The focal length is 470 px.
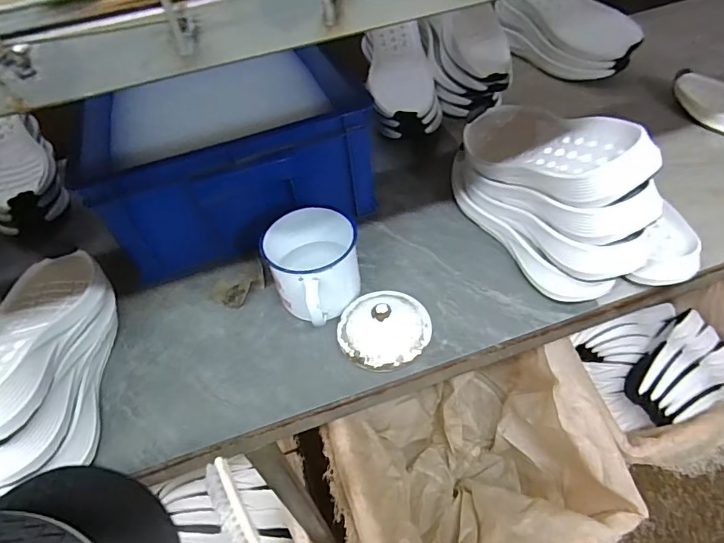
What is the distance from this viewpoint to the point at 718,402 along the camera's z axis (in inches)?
36.98

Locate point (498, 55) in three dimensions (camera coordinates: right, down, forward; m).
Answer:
(0.215, -0.340, 0.745)

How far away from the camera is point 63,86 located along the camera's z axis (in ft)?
0.675

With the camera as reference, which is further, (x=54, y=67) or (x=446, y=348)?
(x=446, y=348)

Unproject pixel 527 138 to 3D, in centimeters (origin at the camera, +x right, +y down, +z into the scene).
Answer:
(20.4, -16.4, 58.3)

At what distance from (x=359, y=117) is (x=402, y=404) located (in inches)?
30.90

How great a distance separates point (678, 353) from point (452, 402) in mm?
494

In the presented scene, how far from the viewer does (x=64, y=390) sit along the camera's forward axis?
1.483 ft

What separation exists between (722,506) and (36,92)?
5.350 feet

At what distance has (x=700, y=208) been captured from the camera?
623 millimetres

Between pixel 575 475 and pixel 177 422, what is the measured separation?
78.9 cm

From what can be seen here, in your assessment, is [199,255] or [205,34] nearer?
[205,34]

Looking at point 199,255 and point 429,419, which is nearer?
point 199,255

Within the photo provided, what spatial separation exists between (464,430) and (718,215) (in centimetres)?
72.6

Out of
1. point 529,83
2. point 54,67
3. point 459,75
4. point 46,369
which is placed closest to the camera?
point 54,67

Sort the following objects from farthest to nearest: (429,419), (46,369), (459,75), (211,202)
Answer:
(429,419) > (459,75) > (211,202) > (46,369)

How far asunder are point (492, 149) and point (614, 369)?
749 mm

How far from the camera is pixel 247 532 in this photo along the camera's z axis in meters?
0.276

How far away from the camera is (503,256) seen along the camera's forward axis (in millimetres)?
595

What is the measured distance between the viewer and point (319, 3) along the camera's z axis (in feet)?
0.703

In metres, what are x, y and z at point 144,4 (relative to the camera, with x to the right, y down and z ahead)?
(-0.090, -0.110, 0.194)

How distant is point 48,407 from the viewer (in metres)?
0.427

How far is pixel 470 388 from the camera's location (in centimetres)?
113.5
